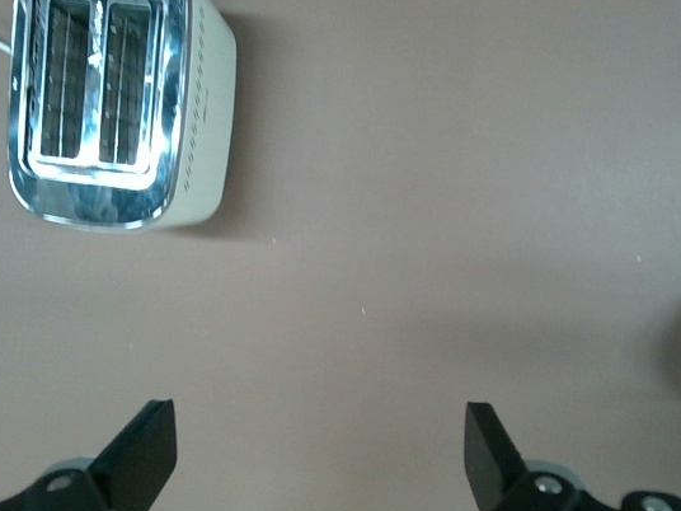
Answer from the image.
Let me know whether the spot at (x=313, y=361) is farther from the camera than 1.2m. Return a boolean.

False

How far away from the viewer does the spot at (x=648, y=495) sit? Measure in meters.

0.101m

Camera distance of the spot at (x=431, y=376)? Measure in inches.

24.1in

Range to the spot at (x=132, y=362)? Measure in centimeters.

62.9cm

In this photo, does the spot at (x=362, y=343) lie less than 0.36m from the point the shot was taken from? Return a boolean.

False

